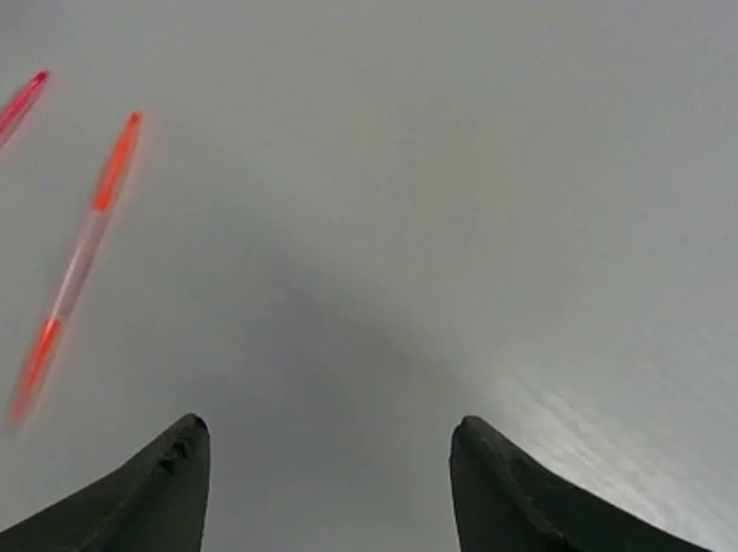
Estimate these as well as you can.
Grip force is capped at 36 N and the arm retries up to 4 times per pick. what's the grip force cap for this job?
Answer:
The grip force is capped at 36 N.
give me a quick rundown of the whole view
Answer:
Two dark gripper fingers are open at the bottom of the frame over a plain grey surface. A slim pen-like item with orange ends and a pale middle lies on the left, and part of a pinkish-red one shows at the left edge. The rest of the surface is empty, with a soft shadow in the middle and a bright reflection at lower right.
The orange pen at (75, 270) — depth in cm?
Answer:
29.6
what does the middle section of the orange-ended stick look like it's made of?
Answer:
Clear plastic
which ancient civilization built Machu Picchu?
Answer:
The Inca
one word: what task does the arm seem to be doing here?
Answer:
Grasping
